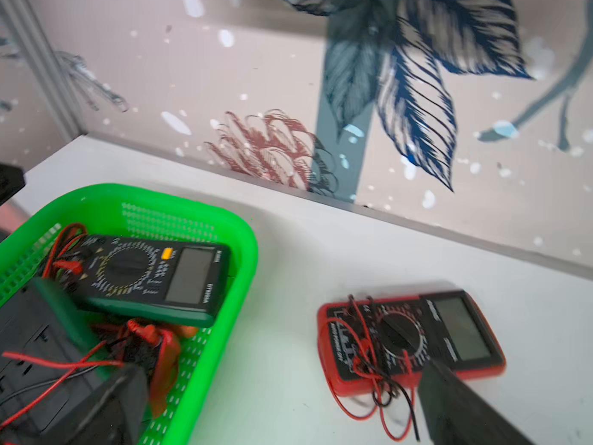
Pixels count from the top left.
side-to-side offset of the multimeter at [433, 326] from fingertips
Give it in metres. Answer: Right by 0.166 m
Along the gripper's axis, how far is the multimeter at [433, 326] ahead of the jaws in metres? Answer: 0.169 m
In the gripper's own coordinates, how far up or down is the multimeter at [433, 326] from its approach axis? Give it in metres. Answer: Down by 0.155 m
